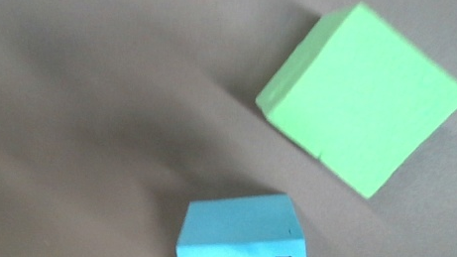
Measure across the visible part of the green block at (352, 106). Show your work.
Real size ≈ 6.1 cm
Opposite edges: (313, 155), (407, 41)
Apparent size = √((407 − 313)² + (155 − 41)²) = 148 px
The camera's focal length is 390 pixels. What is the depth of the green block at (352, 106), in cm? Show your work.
Depth = focal length × real size / apparent size = 390 × 6.1 / 148 = 16.1 cm
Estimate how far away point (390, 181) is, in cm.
22.2
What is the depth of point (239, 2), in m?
0.217
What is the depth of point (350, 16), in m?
0.159
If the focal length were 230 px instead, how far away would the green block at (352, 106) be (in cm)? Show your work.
Depth = focal length × real size / apparent size = 230 × 6.1 / 148 = 9.5 cm
